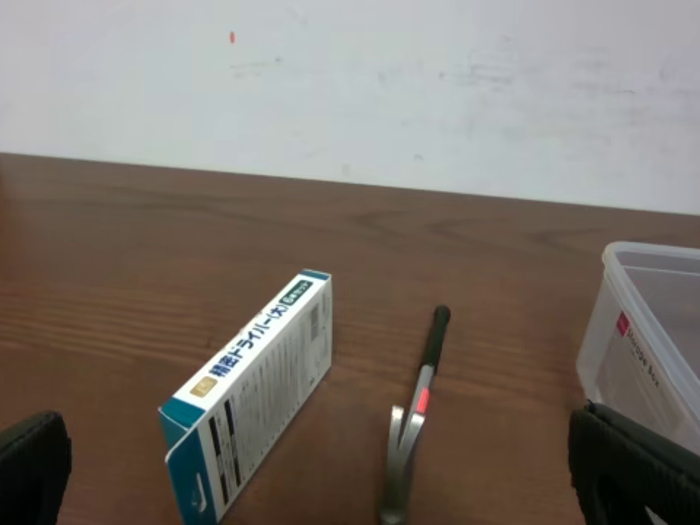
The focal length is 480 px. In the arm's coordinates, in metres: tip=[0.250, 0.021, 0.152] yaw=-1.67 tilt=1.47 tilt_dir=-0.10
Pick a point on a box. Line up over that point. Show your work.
Box: at (229, 413)
Where the gripper would land: below the picture
Error right in the picture ≈ -0.042 m
Error up in the picture ≈ 0.091 m
Picture right, in the arm's axes = (cos(yaw), sin(yaw)) = (cos(-1.67), sin(-1.67)) = (-0.099, -0.995)
Picture up, in the arm's axes = (-sin(yaw), cos(yaw)) = (0.995, -0.099)
Move = error right · picture right + error up · picture up = -0.042 · (-0.099, -0.995) + 0.091 · (0.995, -0.099) = (0.095, 0.033) m
New position = tip + move = (0.250, 0.021) + (0.095, 0.033) = (0.345, 0.054) m
Distance to move = √(0.095² + 0.033²) = 0.101 m
Lined up before moving (within 0.02 m)? 0.101 ≥ 0.02, so no
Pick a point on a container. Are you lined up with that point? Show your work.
Container: at (654, 369)
Where the gripper would land: below the picture
Error right in the picture ≈ 0.160 m
Error up in the picture ≈ 0.104 m
Picture right, in the arm's axes = (cos(yaw), sin(yaw)) = (cos(-1.67), sin(-1.67)) = (-0.099, -0.995)
Picture up, in the arm's axes = (-sin(yaw), cos(yaw)) = (0.995, -0.099)
Move = error right · picture right + error up · picture up = 0.160 · (-0.099, -0.995) + 0.104 · (0.995, -0.099) = (0.088, -0.169) m
New position = tip + move = (0.250, 0.021) + (0.088, -0.169) = (0.338, -0.148) m
Distance to move = √(0.088² + (-0.169)²) = 0.191 m
Lined up (within 0.02 m)? 0.191 ≥ 0.02, so no
